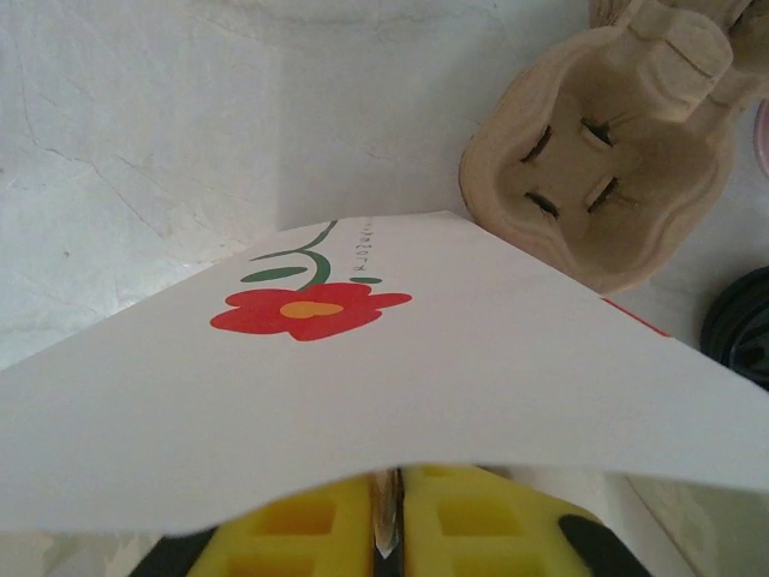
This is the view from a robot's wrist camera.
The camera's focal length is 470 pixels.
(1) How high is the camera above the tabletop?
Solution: 30.0 centimetres
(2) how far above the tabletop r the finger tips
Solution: 21.6 centimetres
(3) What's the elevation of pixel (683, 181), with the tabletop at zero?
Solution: 7.6 centimetres
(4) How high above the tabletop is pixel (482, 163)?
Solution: 8.1 centimetres
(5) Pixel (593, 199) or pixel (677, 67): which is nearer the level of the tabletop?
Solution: Pixel (593, 199)
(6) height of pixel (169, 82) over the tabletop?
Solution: 0.0 centimetres
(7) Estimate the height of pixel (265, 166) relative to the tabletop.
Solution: 0.0 centimetres
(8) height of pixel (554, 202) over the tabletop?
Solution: 4.3 centimetres
